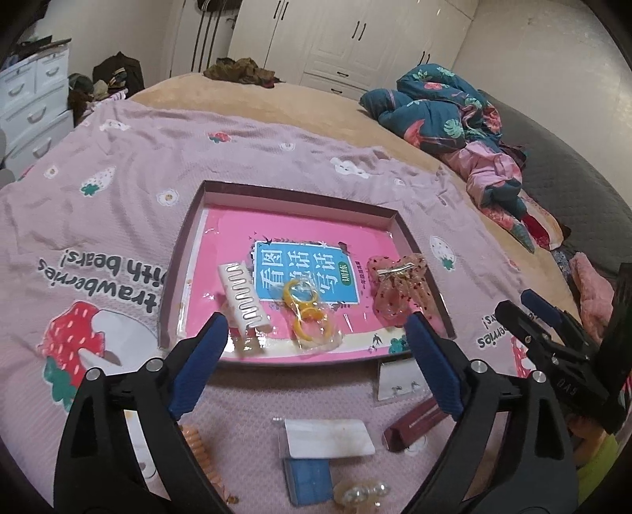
Kindly provide the distance between the point at (355, 268) and the point at (244, 269). (Unit: cm) Reply in plain English.
Approximately 14.9 centimetres.

Kindly provide the distance between the point at (480, 234) and the point at (222, 340). (Unit: cm) Reply in plain English.
Approximately 62.3 centimetres.

Kindly provide the distance between the point at (274, 89) and the point at (326, 288). (Unit: cm) Reply in plain English.
Approximately 118.0 centimetres.

Is the point at (222, 340) further away from the camera than the point at (480, 234)?
no

